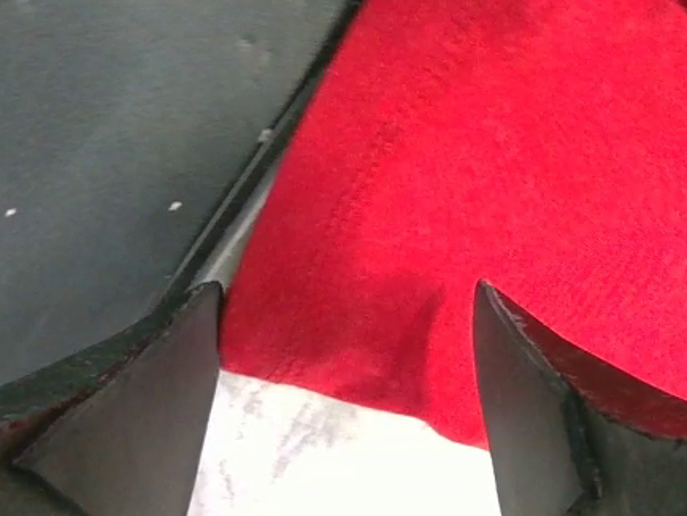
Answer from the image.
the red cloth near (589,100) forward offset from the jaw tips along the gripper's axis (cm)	4
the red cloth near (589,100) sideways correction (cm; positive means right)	+6
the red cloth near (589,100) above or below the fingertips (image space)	above
